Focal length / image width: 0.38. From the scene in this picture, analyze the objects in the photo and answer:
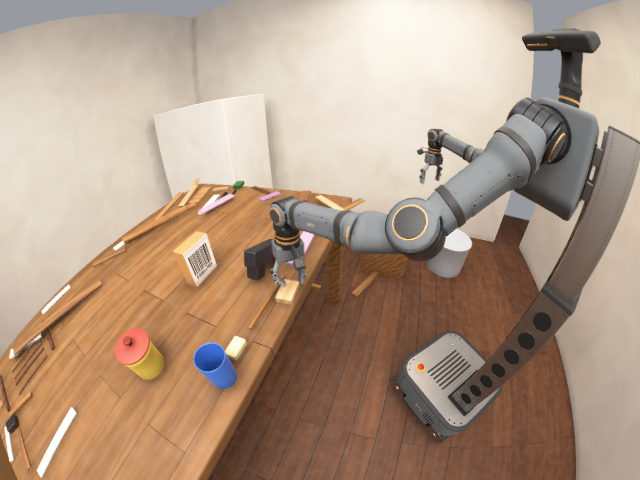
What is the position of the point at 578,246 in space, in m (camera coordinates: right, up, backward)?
(0.570, -0.014, -0.322)

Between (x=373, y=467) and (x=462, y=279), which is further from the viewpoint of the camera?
(x=462, y=279)

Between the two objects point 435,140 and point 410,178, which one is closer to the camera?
point 435,140

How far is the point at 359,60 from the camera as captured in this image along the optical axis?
5.515 ft

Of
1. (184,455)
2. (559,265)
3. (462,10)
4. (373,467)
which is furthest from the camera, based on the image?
(462,10)

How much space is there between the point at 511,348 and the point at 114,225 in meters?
2.78

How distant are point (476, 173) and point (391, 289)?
1.50m

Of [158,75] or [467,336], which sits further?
[158,75]

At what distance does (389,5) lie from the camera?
4.258 feet

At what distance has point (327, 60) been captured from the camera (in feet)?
5.76

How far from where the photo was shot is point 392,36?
4.813 ft

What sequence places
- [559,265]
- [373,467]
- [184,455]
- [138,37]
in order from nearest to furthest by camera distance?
[184,455]
[559,265]
[373,467]
[138,37]

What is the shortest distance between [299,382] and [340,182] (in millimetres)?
1862

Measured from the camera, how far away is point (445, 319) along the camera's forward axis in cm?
144.5

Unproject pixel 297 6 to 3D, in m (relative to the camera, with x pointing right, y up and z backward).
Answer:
(-0.204, 2.118, -1.493)

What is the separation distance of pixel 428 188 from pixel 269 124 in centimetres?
170.3

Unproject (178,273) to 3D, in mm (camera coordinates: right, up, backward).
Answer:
(-514, -122, -782)

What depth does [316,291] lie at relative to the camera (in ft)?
5.65

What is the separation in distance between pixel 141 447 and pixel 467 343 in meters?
1.36

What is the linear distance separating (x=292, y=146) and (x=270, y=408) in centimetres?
224.0

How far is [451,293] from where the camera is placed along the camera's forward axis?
5.357 ft

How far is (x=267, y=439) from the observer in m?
0.88

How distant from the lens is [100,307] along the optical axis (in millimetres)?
614
